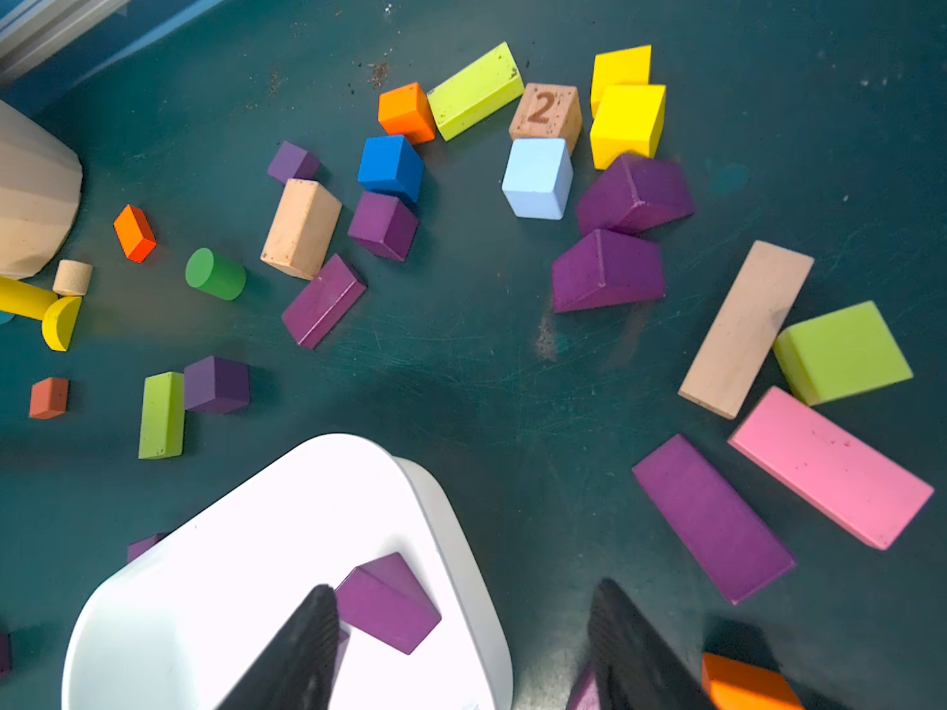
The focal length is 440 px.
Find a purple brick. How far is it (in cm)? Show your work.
Pixel: (732, 542)
Endpoints: (683, 541), (739, 496)
Size in the image = √((739 − 683)² + (541 − 496)²) = 72 px
Actual size ≈ 2.9 cm
Distance = focal length × actual size ÷ size in the image = 440 × 2.9 ÷ 72 = 17.7 cm
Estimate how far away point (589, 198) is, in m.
0.242
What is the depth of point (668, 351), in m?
0.221
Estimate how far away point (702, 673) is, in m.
0.188
